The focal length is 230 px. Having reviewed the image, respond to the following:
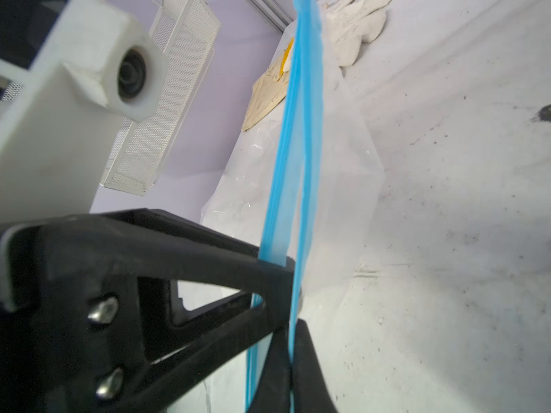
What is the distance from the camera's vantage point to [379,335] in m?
0.150

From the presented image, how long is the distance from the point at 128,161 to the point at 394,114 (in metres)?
0.382

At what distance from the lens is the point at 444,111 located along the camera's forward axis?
161 mm

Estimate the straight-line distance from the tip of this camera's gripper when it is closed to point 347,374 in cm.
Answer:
9.7

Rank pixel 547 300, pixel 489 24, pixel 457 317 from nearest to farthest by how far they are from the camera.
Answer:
pixel 547 300 < pixel 457 317 < pixel 489 24

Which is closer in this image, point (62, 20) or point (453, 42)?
point (62, 20)

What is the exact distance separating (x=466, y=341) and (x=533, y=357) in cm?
2.4

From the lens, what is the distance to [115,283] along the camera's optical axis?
0.226 feet

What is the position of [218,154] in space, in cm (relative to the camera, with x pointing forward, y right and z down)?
(57.3, -13.7, -12.1)

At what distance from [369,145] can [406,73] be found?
6.9cm

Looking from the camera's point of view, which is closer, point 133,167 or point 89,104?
point 89,104

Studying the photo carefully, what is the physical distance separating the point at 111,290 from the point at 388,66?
27.0cm

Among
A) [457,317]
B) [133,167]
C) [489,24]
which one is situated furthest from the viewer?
[133,167]

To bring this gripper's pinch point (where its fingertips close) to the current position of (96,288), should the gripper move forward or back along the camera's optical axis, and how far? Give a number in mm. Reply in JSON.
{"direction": "back", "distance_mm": 30}

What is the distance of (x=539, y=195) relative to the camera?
4.25 inches

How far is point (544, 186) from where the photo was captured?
10.7 centimetres

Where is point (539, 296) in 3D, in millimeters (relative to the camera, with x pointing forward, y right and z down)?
(98, 119, 38)

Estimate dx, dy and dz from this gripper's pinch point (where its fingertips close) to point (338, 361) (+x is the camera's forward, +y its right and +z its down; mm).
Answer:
(72, 41, 56)

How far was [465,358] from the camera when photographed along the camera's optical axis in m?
0.112

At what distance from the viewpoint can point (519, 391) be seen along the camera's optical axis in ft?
0.313

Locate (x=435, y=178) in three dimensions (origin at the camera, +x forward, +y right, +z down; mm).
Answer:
(151, 110, -18)

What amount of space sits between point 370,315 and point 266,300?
0.108 meters

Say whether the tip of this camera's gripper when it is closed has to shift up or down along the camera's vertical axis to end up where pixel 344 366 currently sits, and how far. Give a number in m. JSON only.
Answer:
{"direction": "down", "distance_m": 0.056}

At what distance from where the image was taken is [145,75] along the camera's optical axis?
72mm

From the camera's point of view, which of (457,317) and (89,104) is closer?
(89,104)

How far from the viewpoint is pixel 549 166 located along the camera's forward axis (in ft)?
0.353

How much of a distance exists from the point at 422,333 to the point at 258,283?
0.111 metres
